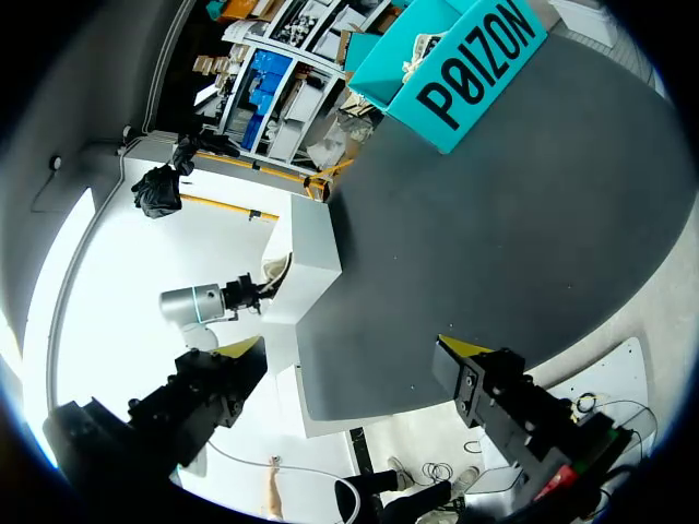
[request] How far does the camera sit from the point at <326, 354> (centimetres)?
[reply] It's about 62.3 cm away.
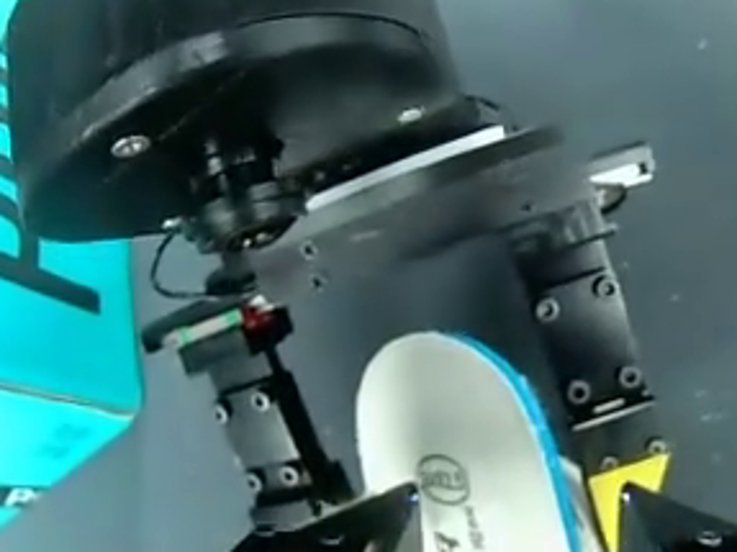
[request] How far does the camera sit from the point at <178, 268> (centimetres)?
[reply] It's about 27.9 cm away.
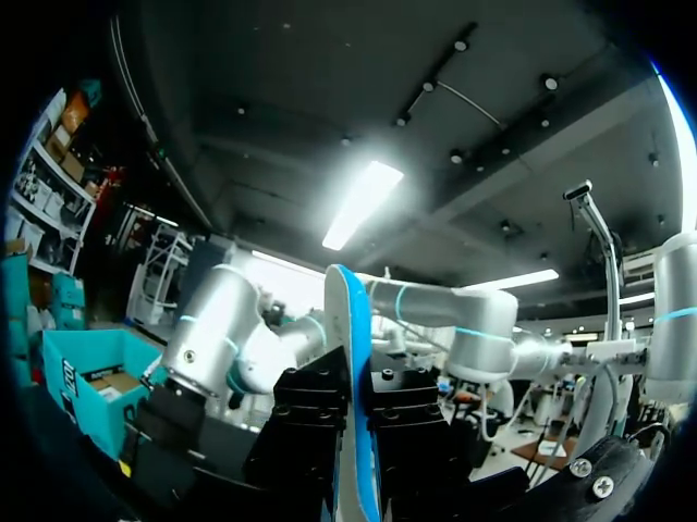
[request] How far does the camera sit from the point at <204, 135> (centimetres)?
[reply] It's about 212.3 cm away.
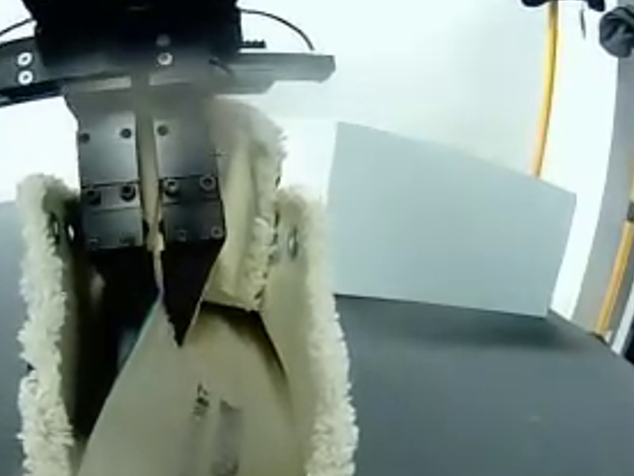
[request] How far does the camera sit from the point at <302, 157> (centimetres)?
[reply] It's about 44.4 cm away.
